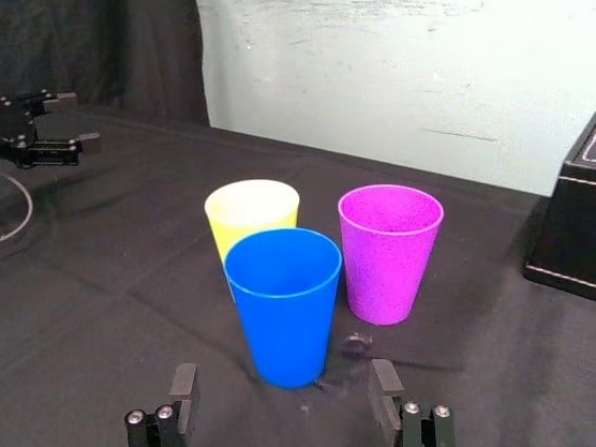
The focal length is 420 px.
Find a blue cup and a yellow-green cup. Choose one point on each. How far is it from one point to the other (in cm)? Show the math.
Blue cup: at (282, 271), depth: about 26.8 cm
Yellow-green cup: at (244, 207), depth: about 31.6 cm
Offset across the image: about 5.2 cm
Depth offset = 31.6 - 26.8 = 4.8 cm
Distance = sqrt(offset across the image^2 + depth offset^2) = sqrt(5.2^2 + 4.8^2) = 7.1 cm
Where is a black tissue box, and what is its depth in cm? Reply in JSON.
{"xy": [561, 259], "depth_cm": 29.5}
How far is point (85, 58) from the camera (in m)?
0.826
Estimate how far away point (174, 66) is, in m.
0.889
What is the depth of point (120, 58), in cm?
87.4
